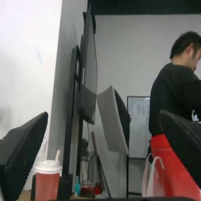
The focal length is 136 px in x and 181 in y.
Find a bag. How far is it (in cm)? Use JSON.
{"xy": [172, 167], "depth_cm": 29.7}
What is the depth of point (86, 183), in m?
1.33
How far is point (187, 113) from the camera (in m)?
0.85
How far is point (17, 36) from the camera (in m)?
1.01
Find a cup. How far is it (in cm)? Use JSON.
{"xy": [47, 181], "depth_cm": 43.0}
